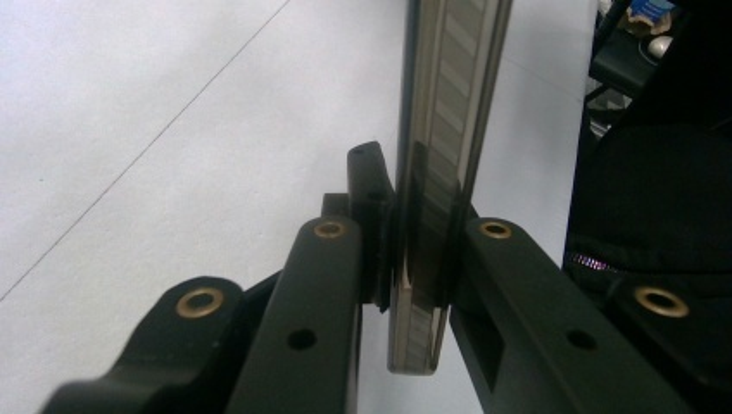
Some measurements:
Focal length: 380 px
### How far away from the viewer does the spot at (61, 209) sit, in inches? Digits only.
5.6

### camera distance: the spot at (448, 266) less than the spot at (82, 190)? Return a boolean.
true

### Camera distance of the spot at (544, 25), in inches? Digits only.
11.2

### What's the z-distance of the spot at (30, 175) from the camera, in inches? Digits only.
5.7

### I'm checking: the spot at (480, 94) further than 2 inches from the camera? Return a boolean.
true

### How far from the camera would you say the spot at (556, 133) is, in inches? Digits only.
9.3

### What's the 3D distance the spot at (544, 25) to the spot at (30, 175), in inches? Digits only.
13.0

